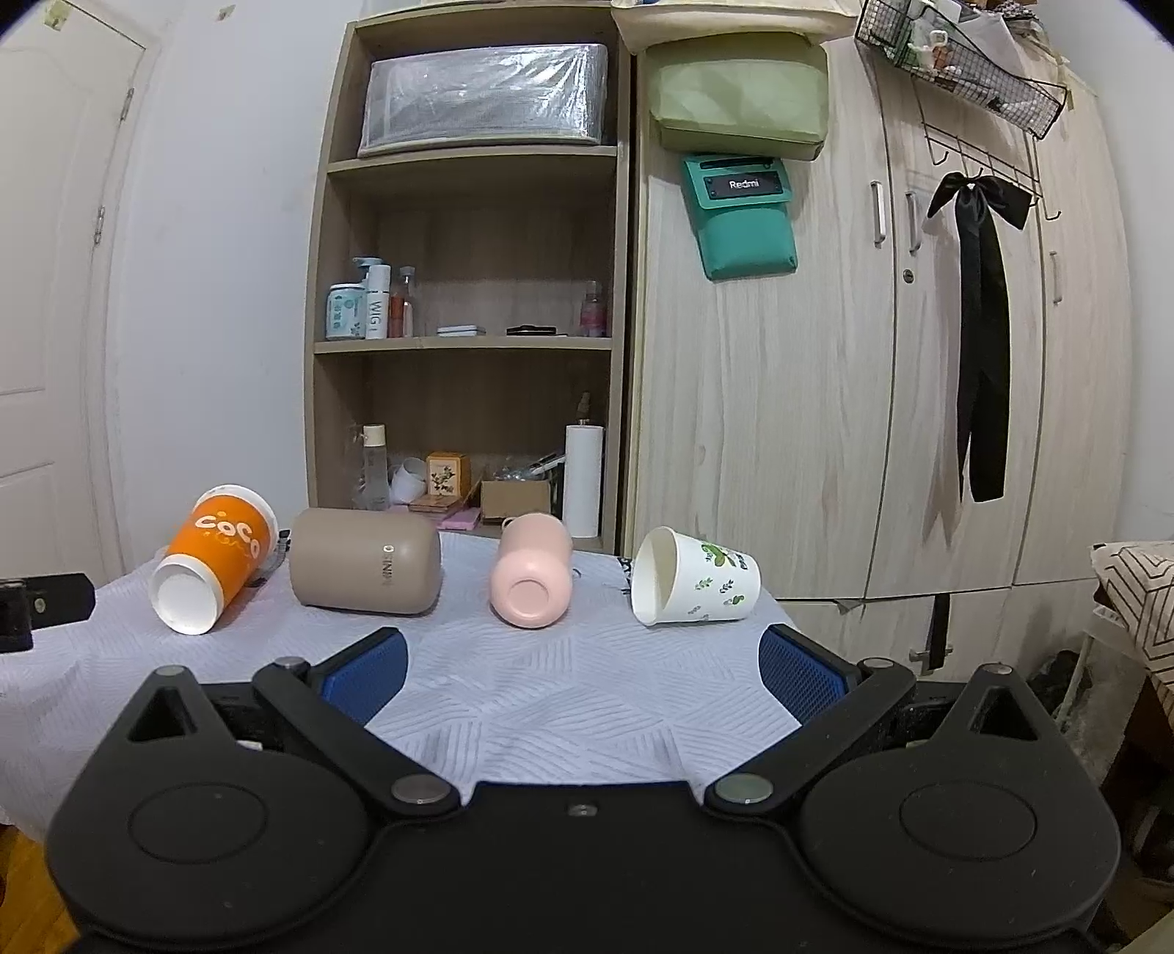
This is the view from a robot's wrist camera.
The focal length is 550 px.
The arm must reach the orange cup at (226,538), starting from the pink cup at (532,571); which direction across the image is that, left or right?
=> Left.
Scanning the picture left to right like English text, which would you reach first, the orange cup at (226,538) or the pink cup at (532,571)?
=> The orange cup.
